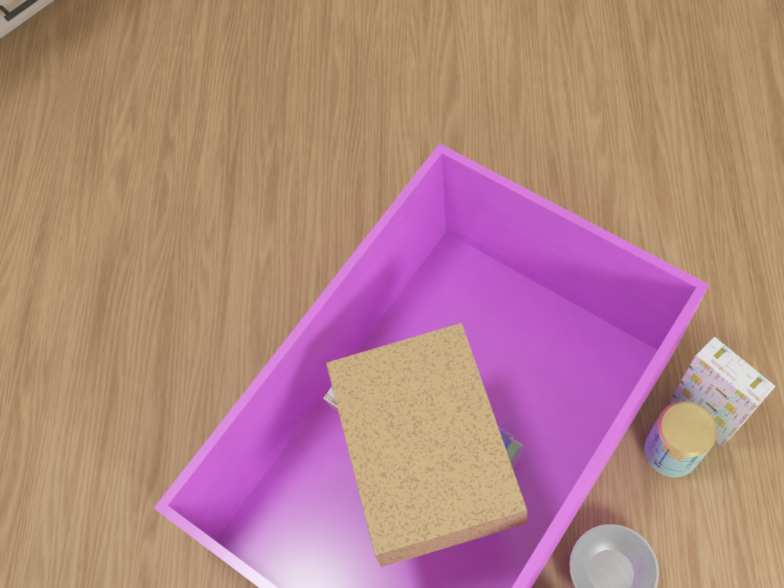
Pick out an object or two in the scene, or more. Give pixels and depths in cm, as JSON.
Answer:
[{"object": "box", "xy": [424, 445], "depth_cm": 108.8}]

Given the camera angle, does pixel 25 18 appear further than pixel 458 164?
Yes

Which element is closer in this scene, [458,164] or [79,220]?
[458,164]

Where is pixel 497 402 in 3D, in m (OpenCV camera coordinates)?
(0.151, 0.155, 1.327)

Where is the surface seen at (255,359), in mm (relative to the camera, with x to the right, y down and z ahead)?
(-205, 98, 1388)

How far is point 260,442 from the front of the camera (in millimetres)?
1231

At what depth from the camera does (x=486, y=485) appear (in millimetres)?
1055

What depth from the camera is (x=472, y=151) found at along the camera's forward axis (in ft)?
4.989

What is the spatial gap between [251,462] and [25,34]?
976mm

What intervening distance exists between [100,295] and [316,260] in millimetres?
344

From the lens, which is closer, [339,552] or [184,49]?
[339,552]

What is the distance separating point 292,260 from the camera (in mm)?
1457

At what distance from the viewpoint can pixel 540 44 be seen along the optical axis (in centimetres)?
160.6

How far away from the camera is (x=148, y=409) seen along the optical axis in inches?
53.81

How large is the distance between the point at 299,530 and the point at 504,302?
44.8 cm

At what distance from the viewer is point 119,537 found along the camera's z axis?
128.7 centimetres

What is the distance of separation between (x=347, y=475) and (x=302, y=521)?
0.088 meters

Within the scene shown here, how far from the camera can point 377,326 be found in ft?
4.571
